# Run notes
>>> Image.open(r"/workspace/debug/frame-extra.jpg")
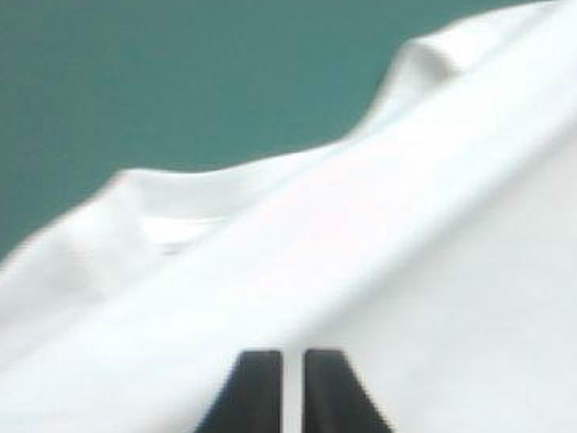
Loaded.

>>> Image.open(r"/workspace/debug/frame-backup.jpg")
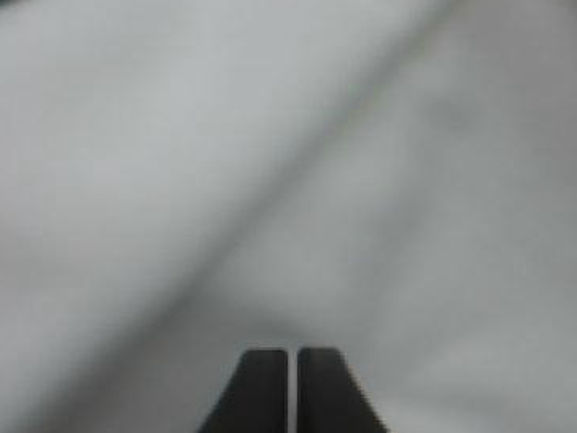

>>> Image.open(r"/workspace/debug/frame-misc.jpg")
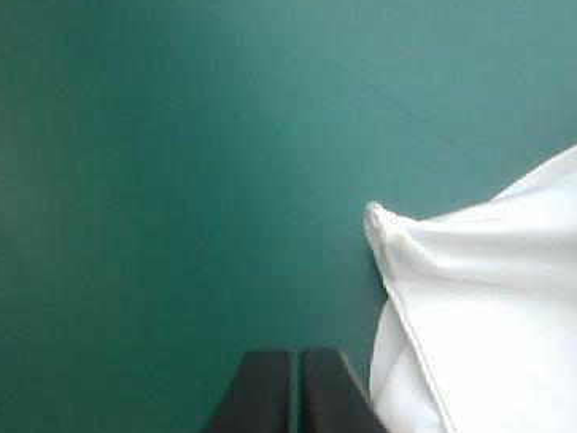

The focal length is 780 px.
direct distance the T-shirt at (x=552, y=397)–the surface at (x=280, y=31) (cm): 23
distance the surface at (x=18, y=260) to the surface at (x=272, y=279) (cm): 14
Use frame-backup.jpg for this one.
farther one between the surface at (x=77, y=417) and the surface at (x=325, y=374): surface at (x=77, y=417)
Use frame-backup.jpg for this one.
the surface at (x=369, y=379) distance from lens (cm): 16
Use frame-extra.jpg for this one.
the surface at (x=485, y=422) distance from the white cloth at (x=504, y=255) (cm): 6
